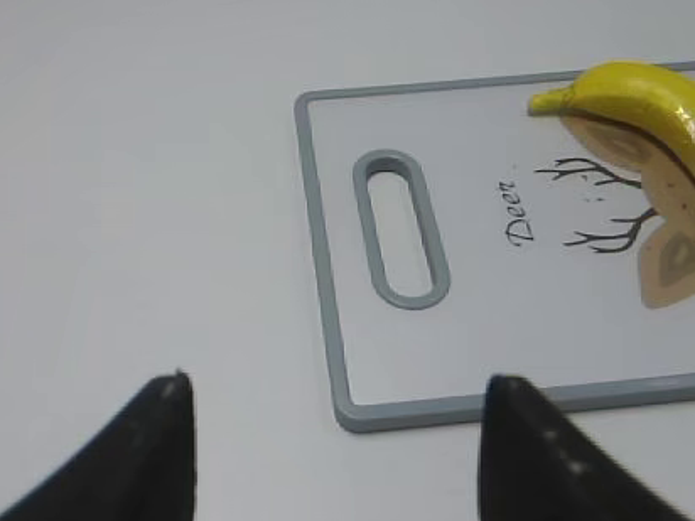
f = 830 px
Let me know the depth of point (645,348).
The camera is 39.9 centimeters from point (645,348).
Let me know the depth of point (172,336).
The camera is 40.7 centimeters from point (172,336).
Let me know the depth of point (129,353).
The camera is 40.1 centimeters from point (129,353).
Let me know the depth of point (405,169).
The camera is 47.1 centimeters from point (405,169).
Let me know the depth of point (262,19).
The camera is 56.3 centimeters from point (262,19).
